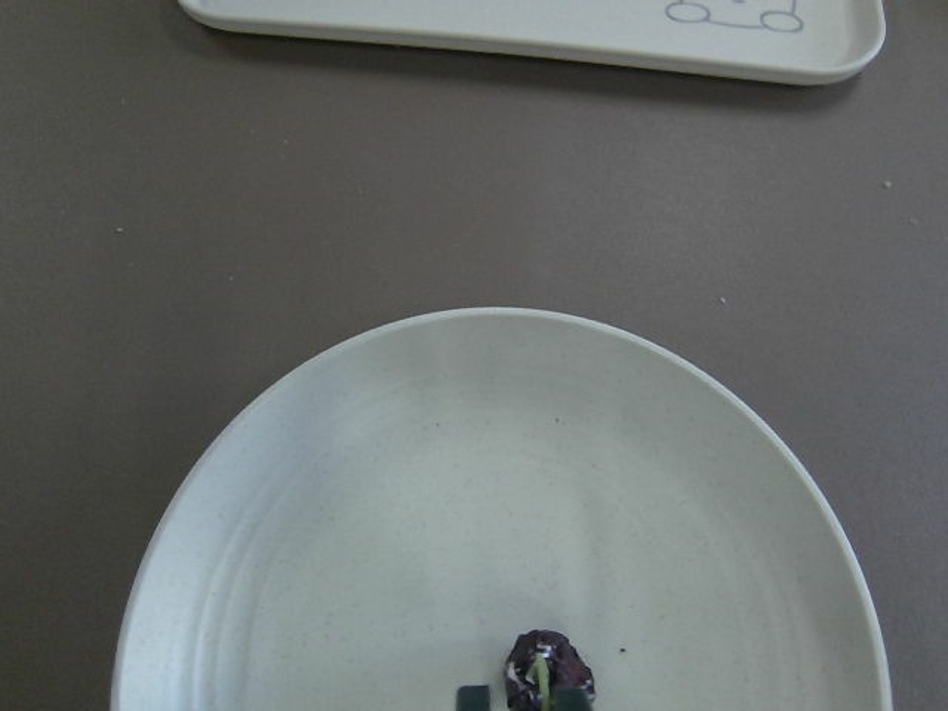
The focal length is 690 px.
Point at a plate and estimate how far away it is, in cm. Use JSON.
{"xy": [465, 480], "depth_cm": 21.8}
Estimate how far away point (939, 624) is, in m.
0.207
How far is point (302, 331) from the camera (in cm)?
24.2
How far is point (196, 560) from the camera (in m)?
0.192
